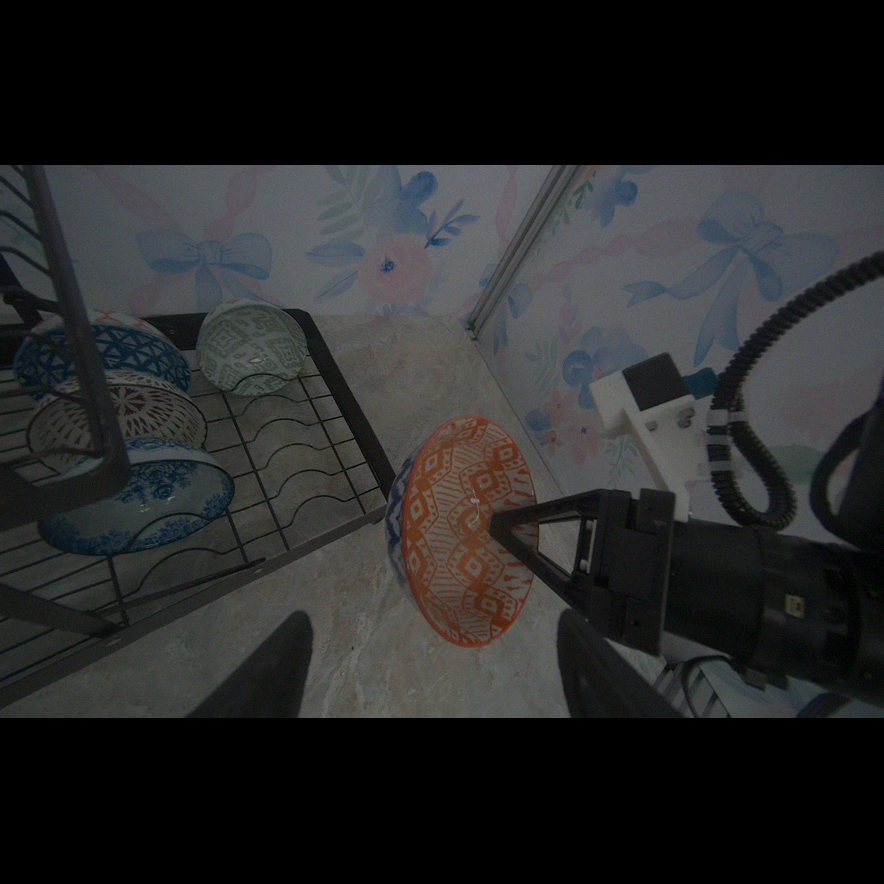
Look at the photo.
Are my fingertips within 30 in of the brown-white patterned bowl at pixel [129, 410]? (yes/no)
Yes
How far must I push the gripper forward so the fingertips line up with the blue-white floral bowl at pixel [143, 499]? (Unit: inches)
7.2 in
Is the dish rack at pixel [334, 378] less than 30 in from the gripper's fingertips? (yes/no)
Yes
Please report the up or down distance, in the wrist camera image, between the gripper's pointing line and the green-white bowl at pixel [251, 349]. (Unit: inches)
Up by 0.6 in
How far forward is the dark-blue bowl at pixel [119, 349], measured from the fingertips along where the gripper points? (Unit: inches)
8.5 in
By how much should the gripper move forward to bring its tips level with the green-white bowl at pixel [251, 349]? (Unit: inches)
14.1 in
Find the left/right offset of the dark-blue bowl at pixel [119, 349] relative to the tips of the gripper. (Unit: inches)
Left by 10.6 in
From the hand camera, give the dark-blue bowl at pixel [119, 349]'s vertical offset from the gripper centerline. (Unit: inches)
Up by 1.6 in
